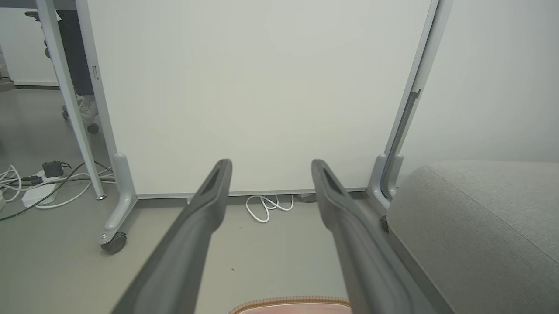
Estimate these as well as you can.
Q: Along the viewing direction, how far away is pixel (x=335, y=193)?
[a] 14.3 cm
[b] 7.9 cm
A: [b] 7.9 cm
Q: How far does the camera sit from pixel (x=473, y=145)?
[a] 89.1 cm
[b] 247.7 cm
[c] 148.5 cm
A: [a] 89.1 cm
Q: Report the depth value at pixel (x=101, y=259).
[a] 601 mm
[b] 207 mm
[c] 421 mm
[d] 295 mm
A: [a] 601 mm
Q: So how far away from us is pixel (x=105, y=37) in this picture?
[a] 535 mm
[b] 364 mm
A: [a] 535 mm
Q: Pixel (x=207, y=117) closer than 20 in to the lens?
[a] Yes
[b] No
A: [b] No
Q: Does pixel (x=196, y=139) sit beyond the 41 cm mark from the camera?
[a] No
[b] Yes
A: [b] Yes
